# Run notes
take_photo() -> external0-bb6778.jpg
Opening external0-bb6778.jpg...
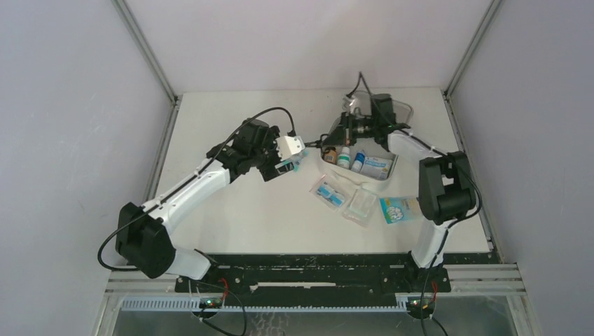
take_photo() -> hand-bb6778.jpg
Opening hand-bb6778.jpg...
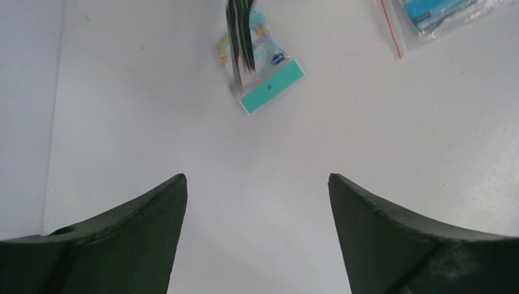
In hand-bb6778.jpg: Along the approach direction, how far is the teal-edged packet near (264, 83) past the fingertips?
~6.3 inches
